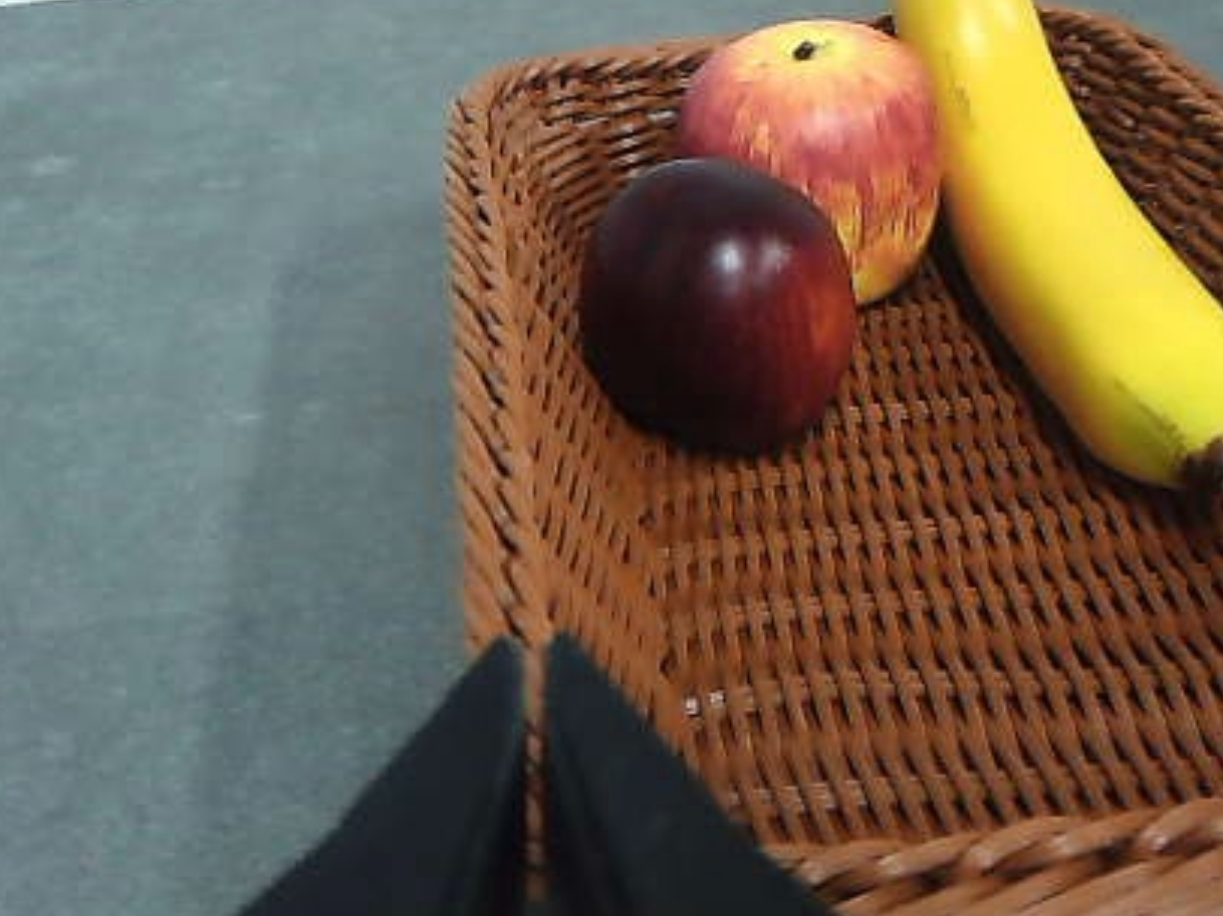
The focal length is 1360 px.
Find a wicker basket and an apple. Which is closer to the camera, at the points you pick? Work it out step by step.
Wicker basket: pixel (543, 531), depth ≈ 23.4 cm
Apple: pixel (829, 137), depth ≈ 33.2 cm
Depths: 23.4 < 33.2
Closer to the camera: wicker basket
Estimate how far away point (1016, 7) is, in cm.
36.1
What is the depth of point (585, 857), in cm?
9.2
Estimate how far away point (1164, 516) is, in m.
0.29
